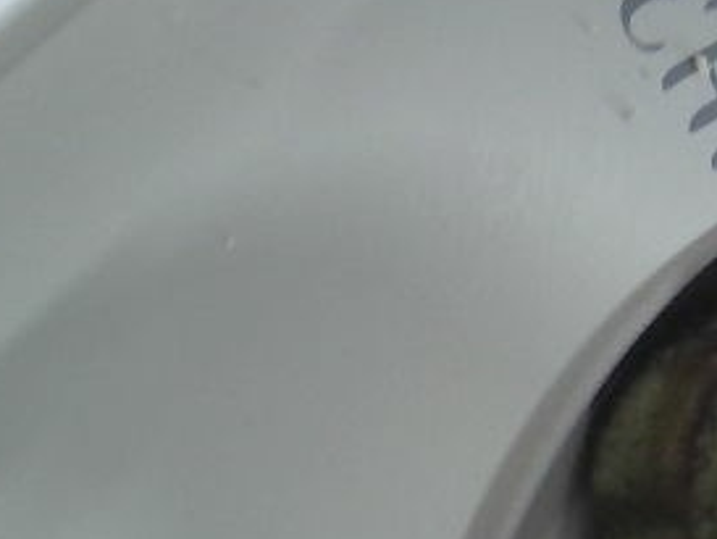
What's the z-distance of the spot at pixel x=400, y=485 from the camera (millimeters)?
224
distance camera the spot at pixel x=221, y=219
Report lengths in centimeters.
20.6
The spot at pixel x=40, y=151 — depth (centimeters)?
18.9
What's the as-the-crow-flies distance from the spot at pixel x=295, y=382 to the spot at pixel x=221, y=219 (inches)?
1.2
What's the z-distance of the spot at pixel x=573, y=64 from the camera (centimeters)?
24.8
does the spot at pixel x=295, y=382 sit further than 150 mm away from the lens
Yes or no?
Yes
